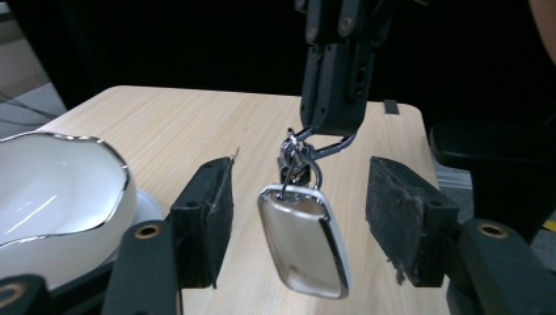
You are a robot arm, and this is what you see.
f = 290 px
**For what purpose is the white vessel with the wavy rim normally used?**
Holding or serving food

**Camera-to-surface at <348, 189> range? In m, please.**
0.315 m

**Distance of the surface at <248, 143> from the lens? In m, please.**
0.397 m

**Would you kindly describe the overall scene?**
A keychain with a shiny, pale rectangular tag hangs from a black mechanical device above a light wood tabletop. Two black gripper jaws are positioned on either side of it, and a white bowl with a wavy metallic rim is at the left. The area beyond the table is mostly dark.

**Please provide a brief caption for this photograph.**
Keychain suspended between black gripper jaws

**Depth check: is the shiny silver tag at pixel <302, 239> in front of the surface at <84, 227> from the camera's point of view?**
Yep

